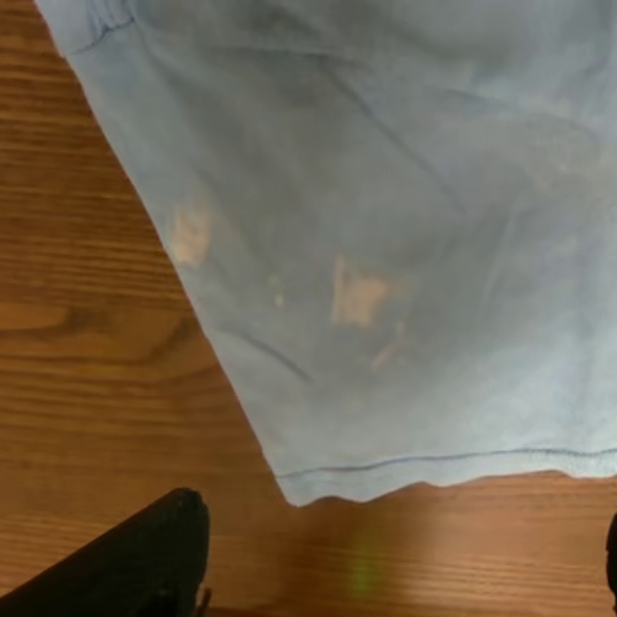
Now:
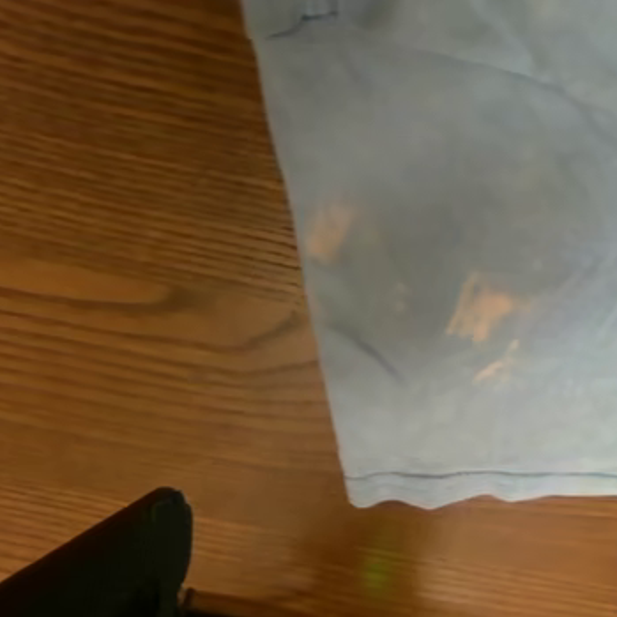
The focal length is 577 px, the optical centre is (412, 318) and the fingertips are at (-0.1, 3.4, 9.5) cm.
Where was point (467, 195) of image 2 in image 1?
[312, 181]
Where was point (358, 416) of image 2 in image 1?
[272, 414]
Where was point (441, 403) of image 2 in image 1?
[348, 393]
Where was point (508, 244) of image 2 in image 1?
[364, 225]
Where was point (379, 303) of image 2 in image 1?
[259, 299]
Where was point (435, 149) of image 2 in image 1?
[268, 139]
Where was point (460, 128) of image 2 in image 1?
[284, 116]
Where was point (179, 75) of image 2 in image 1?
[18, 102]
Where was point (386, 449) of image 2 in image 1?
[308, 445]
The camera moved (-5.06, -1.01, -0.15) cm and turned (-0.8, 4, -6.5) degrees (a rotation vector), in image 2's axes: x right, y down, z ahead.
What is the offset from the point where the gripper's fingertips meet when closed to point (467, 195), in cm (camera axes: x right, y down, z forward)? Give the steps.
In image 1: (312, 181)
Lens distortion: small
Without the rotation = (312, 181) rotated by (0.8, -4, 6.5) degrees = (287, 158)
Parallax in x = 287 - 467 = -180 px
Pixels from centre = 287 - 412 = -125 px
Depth = (focal length * move right - pixels from centre * move ahead) / parallax = (577 * (-5.06) - (-125) * (-0.15)) / (-180) = (-2919.62 - 18.75) / (-180) = -2938.37 / (-180) = 16.3 cm
Right of the camera = (x - centre x) * depth / focal length = (467 - 412) * 16.3 / 577 = 1.6 cm
Down from the camera = (y - centre y) * depth / focal length = (195 - 318) * 16.3 / 577 = -3.5 cm
Offset = (right, down, depth) - fingertips = (1.6, -3.5, 16.3) - (-0.1, 3.4, 9.5) = (1.7, -6.9, 6.8) cm
Between the fingers? no
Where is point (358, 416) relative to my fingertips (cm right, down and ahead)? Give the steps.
In image 1: (272, 414)
Lens distortion: small
Without the rotation = (272, 414) rotated by (0.8, -4, 6.5) degrees = (219, 389)
Parallax in x = 219 - 358 = -139 px
Pixels from centre = 219 - 412 = -193 px
Depth = (focal length * move right - pixels from centre * move ahead) / parallax = (577 * (-5.06) - (-193) * (-0.15)) / (-139) = (-2919.62 - 28.95) / (-139) = -2948.57 / (-139) = 21.2 cm
Right of the camera = (x - centre x) * depth / focal length = (358 - 412) * 21.2 / 577 = -2.0 cm
Down from the camera = (y - centre y) * depth / focal length = (416 - 318) * 21.2 / 577 = 3.6 cm
Offset = (right, down, depth) - fingertips = (-2.0, 3.6, 21.2) - (-0.1, 3.4, 9.5) = (-1.9, 0.2, 11.7) cm
Between the fingers? no
